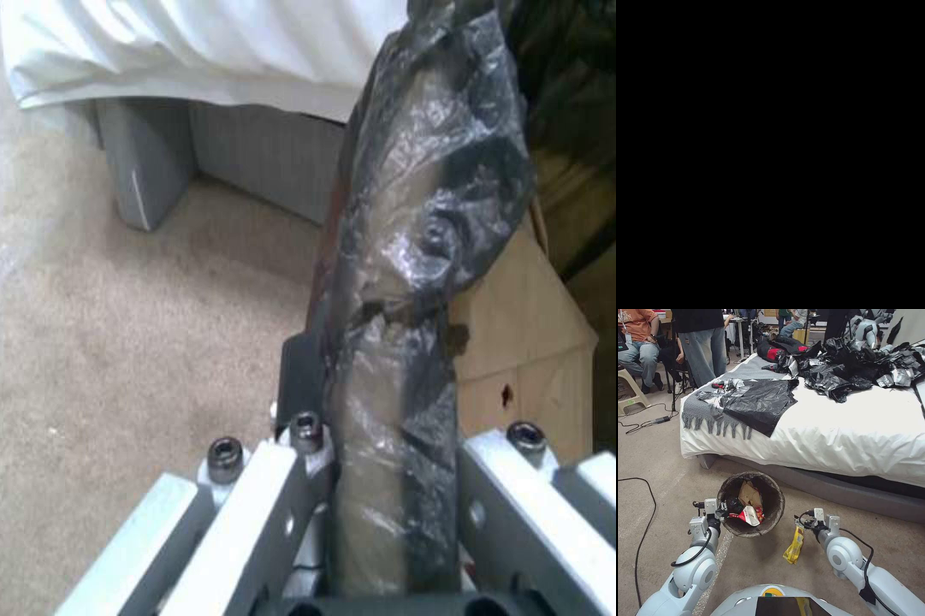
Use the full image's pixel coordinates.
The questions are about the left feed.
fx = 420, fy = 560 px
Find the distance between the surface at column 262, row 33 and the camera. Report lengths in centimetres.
Looks like 38 cm.
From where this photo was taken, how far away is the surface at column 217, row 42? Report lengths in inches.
16 in or so.
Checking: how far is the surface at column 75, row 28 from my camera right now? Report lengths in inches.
17 in from the camera.
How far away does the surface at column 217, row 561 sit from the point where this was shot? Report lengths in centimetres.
7 cm.
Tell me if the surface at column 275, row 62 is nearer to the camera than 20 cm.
no
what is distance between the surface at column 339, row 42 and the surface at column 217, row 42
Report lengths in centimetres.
The distance is about 12 cm.
